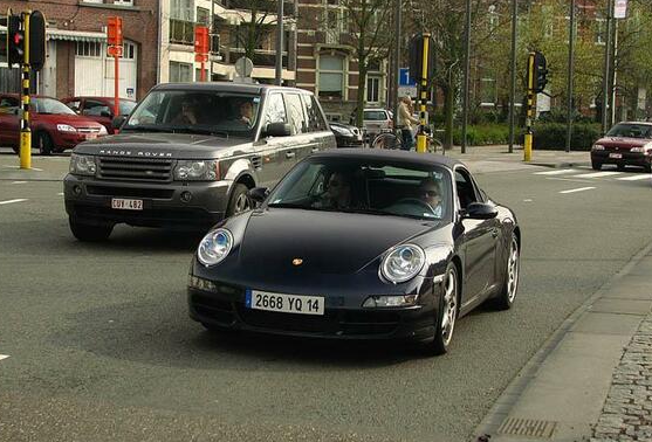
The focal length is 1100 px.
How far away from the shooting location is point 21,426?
5346 millimetres

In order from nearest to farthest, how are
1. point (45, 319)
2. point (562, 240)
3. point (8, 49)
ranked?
point (45, 319) < point (562, 240) < point (8, 49)

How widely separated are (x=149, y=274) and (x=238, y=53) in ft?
225

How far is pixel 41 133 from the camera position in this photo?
31.0m

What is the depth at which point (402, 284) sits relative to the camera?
6899 mm

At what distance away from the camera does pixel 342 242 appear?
23.4 feet

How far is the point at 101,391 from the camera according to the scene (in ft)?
19.9

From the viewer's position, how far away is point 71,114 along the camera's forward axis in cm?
3150

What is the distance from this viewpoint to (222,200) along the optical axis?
11760 mm

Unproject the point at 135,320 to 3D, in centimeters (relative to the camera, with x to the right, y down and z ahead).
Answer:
(-140, 73, 810)

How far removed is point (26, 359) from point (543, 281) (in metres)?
5.96

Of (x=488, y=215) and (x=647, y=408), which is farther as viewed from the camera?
(x=488, y=215)

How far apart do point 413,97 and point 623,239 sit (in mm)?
44904

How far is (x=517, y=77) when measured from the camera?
69164mm

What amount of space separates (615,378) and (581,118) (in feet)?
219

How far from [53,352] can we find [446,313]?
2558 mm

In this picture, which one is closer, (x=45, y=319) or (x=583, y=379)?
(x=583, y=379)

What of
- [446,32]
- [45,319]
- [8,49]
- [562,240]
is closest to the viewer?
[45,319]

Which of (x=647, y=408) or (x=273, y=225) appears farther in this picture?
(x=273, y=225)

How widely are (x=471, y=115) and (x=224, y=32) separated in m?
18.7

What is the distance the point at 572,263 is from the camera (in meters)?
12.5

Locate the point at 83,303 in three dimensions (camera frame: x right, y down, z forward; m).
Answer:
(-1.91, 0.65, 8.71)

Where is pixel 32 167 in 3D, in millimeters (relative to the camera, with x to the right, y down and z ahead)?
(-6547, -1187, 24572)
